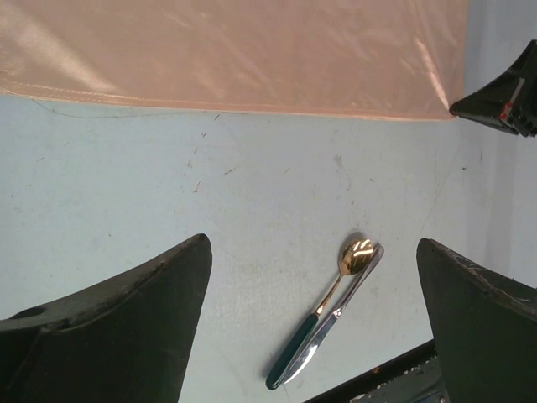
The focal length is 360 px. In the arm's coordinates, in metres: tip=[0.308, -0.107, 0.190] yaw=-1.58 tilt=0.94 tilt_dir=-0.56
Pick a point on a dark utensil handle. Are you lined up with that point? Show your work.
Dark utensil handle: pixel (310, 322)
Spot straight below the gripper: (184, 203)
Offset right in the picture ≈ 0.124 m
Offset up in the picture ≈ -0.138 m
Picture right, in the arm's axes = (cos(yaw), sin(yaw)) = (cos(-1.58), sin(-1.58)) = (-0.009, -1.000)
Picture up, in the arm's axes = (-sin(yaw), cos(yaw)) = (1.000, -0.009)
Move = offset right × picture right + offset up × picture up = 0.124 × (-0.009, -1.000) + (-0.138) × (1.000, -0.009) = (-0.139, -0.123) m
Target = tip + move = (0.308, -0.107) + (-0.139, -0.123) = (0.169, -0.230) m
Length of the move = √((-0.139)² + (-0.123)²) = 0.186 m
Lined up (within 0.02 m)? 0.186 ≥ 0.02, so no
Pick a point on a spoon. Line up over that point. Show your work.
Spoon: pixel (357, 255)
Spot straight below the gripper: (184, 203)
Offset right in the picture ≈ 0.187 m
Offset up in the picture ≈ -0.073 m
Picture right, in the arm's axes = (cos(yaw), sin(yaw)) = (cos(-1.58), sin(-1.58)) = (-0.009, -1.000)
Picture up, in the arm's axes = (-sin(yaw), cos(yaw)) = (1.000, -0.009)
Move = offset right × picture right + offset up × picture up = 0.187 × (-0.009, -1.000) + (-0.073) × (1.000, -0.009) = (-0.075, -0.186) m
Target = tip + move = (0.308, -0.107) + (-0.075, -0.186) = (0.233, -0.293) m
Length of the move = √((-0.075)² + (-0.186)²) = 0.201 m
Lined up before moving (within 0.02 m)? 0.201 ≥ 0.02, so no
